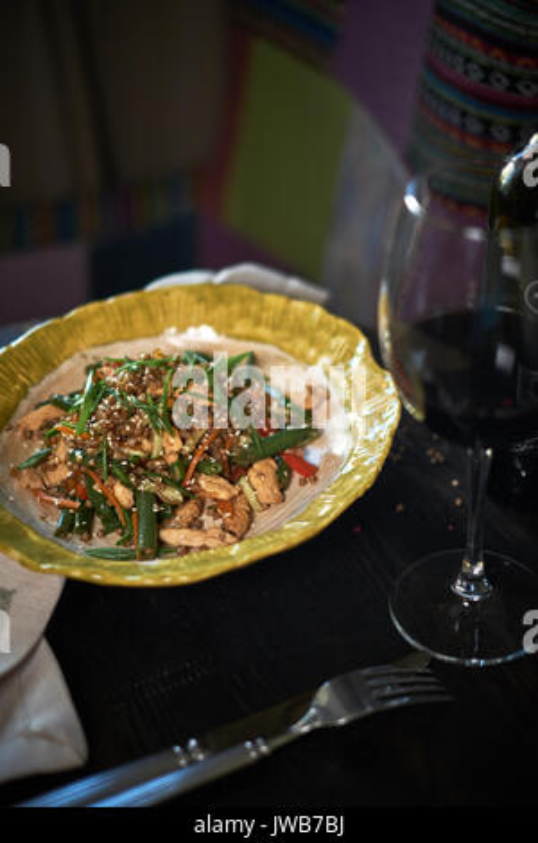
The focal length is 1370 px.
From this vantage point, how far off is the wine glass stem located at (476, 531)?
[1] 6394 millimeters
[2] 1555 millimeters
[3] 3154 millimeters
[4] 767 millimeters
[4]
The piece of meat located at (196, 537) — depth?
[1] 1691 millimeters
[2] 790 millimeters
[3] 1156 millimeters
[2]
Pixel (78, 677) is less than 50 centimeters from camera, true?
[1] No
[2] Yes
[1]
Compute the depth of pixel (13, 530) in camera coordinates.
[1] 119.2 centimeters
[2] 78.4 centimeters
[2]
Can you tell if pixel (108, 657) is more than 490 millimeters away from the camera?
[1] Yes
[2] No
[1]
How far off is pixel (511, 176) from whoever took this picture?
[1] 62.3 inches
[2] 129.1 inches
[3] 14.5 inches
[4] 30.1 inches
[4]
